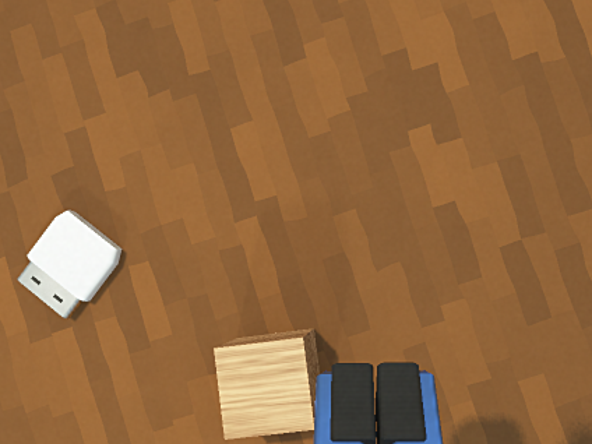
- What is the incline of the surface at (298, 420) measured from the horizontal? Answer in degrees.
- Around 0°.
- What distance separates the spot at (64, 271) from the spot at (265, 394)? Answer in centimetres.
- Around 11.3 centimeters.
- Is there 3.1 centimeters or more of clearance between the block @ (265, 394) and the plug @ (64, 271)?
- Yes.
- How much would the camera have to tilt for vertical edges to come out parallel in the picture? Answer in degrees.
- Around 80°.
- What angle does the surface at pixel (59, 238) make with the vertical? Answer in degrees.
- Around 90°.
